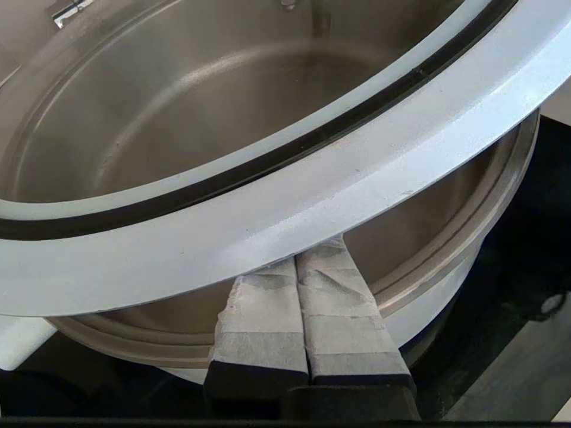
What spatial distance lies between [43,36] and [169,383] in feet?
1.08

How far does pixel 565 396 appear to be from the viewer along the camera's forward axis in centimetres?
23.2

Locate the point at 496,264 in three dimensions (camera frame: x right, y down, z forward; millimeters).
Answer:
(146, 35, 279)

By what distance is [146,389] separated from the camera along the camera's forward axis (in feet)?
0.86

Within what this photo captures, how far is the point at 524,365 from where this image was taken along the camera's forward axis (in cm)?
24.3

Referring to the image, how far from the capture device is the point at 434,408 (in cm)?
23.5

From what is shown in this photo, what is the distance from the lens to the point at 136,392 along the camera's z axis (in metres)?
0.26

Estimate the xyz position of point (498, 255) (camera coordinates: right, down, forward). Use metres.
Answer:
(0.148, 0.029, 0.282)

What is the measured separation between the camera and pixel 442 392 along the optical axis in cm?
24.0

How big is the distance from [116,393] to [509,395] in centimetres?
25.3

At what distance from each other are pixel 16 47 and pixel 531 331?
0.47 meters

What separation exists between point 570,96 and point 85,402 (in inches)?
17.93

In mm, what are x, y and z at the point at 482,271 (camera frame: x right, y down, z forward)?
(135, 40, 278)

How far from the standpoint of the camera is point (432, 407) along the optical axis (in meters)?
0.24

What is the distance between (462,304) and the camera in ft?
0.88

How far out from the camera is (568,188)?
11.87 inches

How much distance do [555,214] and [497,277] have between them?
0.07 m
